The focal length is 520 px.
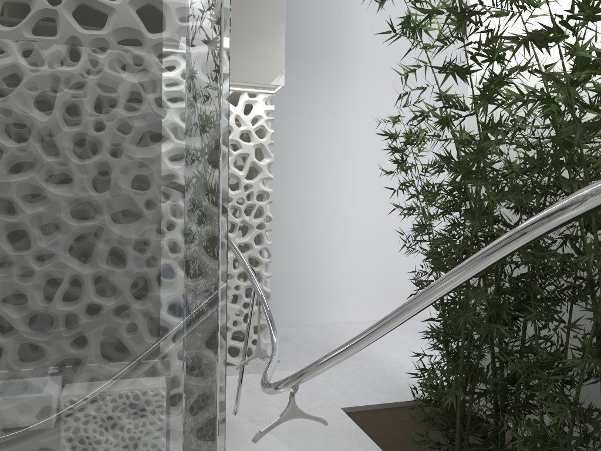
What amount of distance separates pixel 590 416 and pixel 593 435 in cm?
14

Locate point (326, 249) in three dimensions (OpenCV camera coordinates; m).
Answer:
(0.42, 0.38, 8.43)

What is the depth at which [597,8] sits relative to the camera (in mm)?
2604

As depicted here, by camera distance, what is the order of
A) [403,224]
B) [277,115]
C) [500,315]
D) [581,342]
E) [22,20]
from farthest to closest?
[403,224] → [277,115] → [500,315] → [581,342] → [22,20]

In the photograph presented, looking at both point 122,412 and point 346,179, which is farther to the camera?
point 346,179

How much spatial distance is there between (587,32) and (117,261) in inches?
157

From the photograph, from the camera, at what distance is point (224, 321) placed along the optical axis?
3.22ft

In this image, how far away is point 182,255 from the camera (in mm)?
952

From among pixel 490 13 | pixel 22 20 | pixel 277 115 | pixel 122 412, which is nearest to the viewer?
pixel 22 20

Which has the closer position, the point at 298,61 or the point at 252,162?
the point at 252,162

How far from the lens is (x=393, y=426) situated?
4578mm

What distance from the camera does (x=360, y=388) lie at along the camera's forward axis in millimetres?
5385

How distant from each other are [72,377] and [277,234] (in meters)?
7.27

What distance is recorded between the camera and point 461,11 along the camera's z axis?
2.86m

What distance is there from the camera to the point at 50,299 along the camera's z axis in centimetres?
89

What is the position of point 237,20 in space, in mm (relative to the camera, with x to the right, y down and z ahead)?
(-626, -2054, 5212)

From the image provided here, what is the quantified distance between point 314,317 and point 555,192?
5.64 metres

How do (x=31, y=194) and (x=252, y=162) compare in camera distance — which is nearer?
(x=31, y=194)

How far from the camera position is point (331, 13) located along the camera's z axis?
831 centimetres

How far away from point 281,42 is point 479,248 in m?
2.98

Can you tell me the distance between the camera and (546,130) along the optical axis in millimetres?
4129

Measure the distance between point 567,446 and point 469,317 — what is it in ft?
2.72

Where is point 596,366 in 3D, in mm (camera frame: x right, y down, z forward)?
(1552, 737, 2727)
